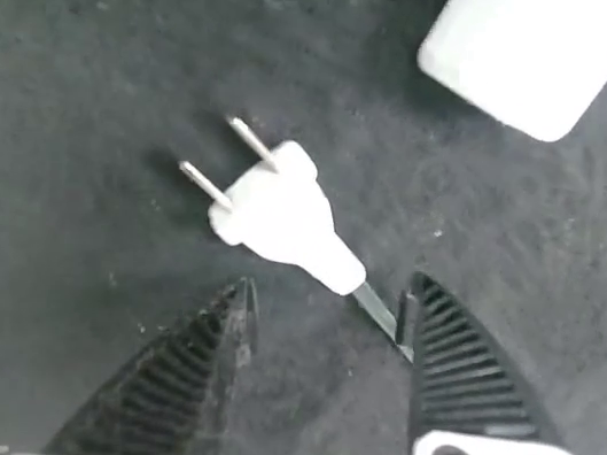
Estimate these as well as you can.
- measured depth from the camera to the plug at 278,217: 112 millimeters.
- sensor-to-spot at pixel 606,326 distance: 196 millimeters.
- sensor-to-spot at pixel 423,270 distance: 147 millimeters.
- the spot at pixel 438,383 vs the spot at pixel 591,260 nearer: The spot at pixel 438,383.
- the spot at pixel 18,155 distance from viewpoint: 95 millimeters.
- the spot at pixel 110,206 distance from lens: 106 millimeters.
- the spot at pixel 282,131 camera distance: 110 millimeters.
